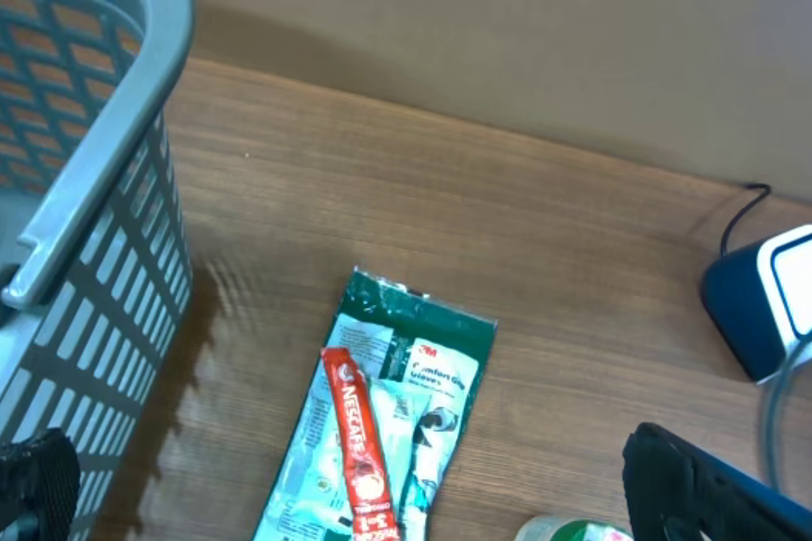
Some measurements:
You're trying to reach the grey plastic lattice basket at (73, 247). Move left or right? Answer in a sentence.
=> I'd say left.
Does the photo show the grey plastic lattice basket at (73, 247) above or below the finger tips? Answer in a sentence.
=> In the photo, the grey plastic lattice basket at (73, 247) is above the finger tips.
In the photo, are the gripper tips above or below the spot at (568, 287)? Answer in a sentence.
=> The gripper tips appear below the spot at (568, 287) in the photo.
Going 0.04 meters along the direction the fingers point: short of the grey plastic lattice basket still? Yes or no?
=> Yes.
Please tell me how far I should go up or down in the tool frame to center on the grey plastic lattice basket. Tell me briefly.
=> A correction of 0.008 meters up.
